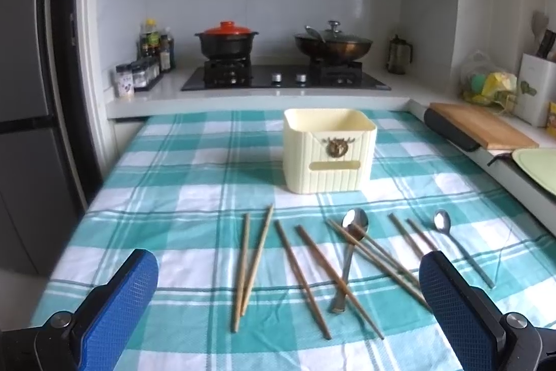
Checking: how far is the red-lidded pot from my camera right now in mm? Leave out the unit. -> 1084
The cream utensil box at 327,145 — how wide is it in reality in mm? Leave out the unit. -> 166
